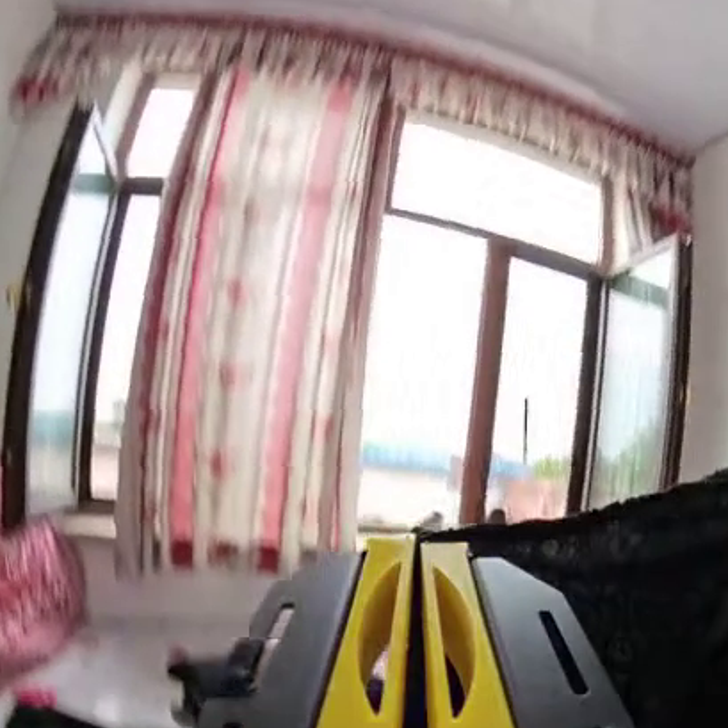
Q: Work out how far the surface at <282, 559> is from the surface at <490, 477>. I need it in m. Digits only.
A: 1.406
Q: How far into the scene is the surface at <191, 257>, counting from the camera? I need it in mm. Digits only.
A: 2683
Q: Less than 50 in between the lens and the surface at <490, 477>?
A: Nope.
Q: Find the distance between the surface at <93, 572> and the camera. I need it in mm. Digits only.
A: 2327
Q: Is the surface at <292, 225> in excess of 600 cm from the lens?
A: Nope.
